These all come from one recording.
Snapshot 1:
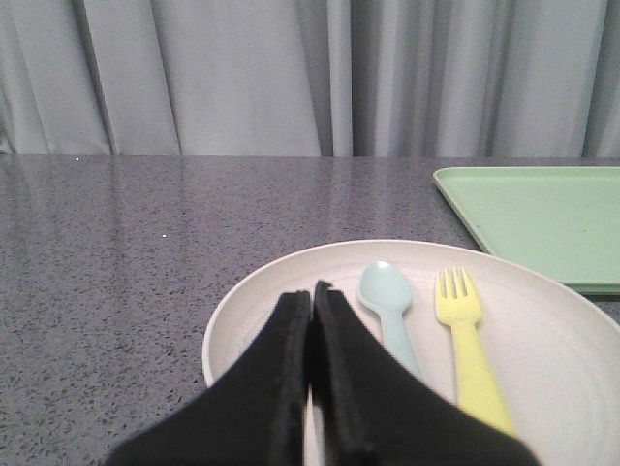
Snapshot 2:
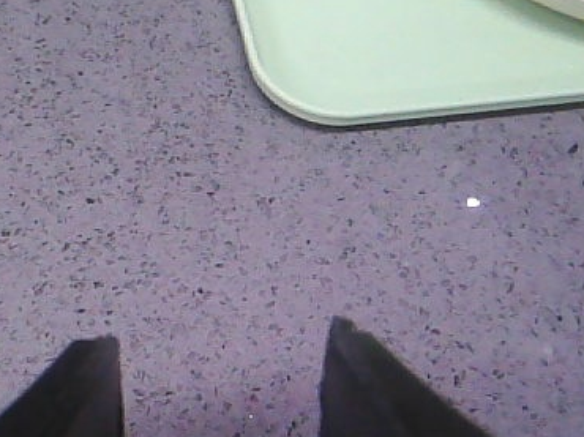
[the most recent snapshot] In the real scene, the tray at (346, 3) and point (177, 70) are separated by 8.4 cm, point to point.
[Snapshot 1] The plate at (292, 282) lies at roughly 29.5 cm from the camera.
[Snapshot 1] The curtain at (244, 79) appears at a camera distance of 60.8 cm.
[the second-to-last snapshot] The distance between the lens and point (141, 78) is 60.3 cm.
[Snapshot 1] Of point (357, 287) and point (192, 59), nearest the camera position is point (357, 287).
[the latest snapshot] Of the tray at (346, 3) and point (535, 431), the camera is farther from the tray at (346, 3).
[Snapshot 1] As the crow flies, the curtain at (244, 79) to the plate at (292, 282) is 38.6 cm.
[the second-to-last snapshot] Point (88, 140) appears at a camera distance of 64.2 cm.
